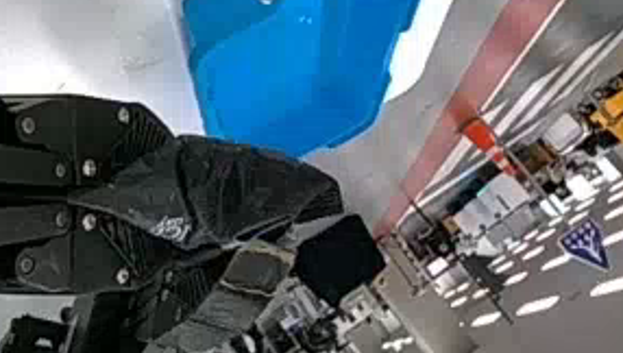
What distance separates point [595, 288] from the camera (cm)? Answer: 558.9 cm
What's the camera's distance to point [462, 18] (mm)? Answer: 2750 mm
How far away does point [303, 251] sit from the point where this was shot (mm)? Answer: 4791 mm
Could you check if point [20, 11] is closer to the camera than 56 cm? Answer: yes
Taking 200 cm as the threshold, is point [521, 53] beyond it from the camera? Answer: yes
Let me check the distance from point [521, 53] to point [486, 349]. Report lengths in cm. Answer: 398.9 cm
